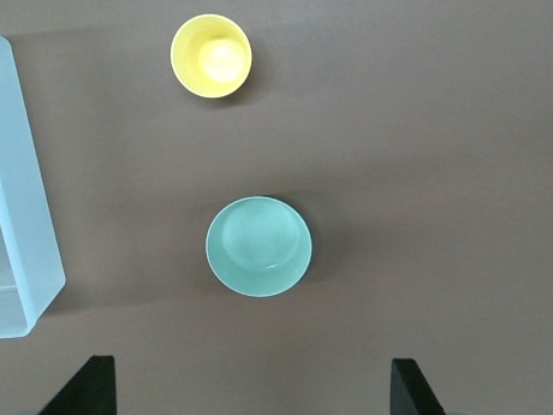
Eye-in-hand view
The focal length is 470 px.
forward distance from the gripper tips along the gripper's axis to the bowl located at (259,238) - 0.40 m
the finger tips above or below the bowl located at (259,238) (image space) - below
